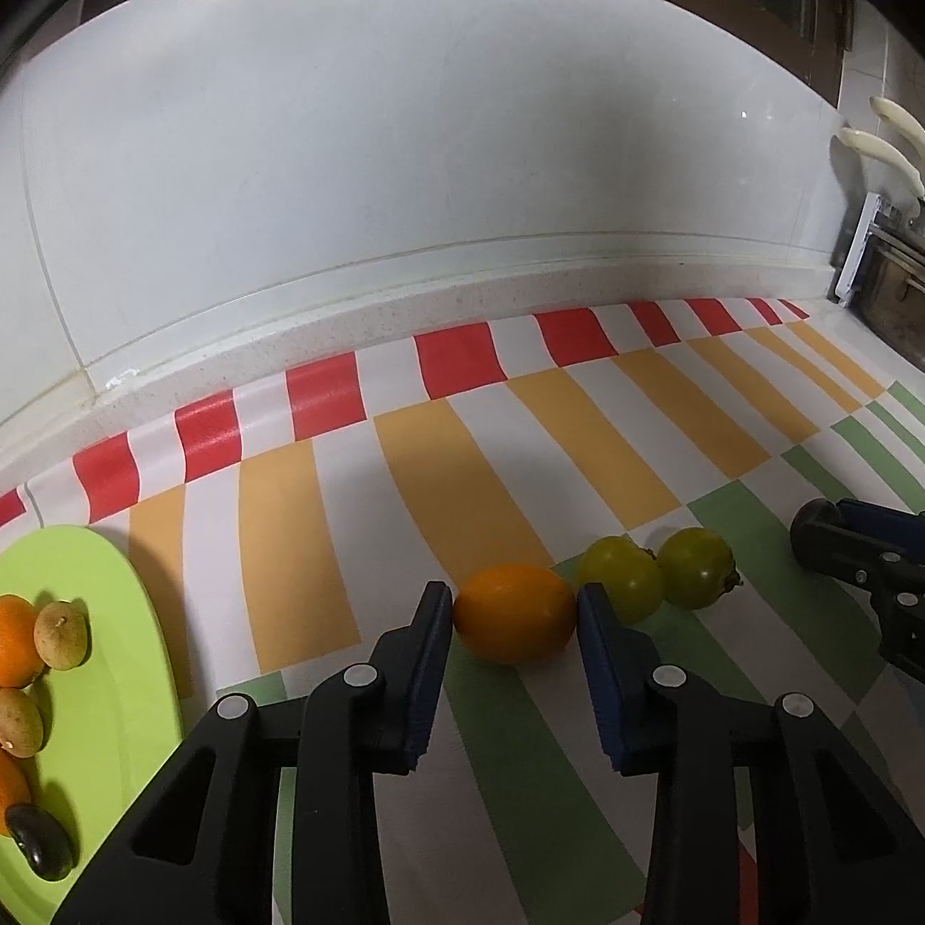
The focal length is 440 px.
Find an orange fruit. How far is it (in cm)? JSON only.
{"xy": [516, 612], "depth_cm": 11.2}
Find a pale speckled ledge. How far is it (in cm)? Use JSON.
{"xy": [377, 314], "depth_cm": 20.6}
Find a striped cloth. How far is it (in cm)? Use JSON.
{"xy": [448, 463], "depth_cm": 18.7}
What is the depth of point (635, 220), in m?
0.256
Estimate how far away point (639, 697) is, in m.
0.073
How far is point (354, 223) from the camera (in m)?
0.180
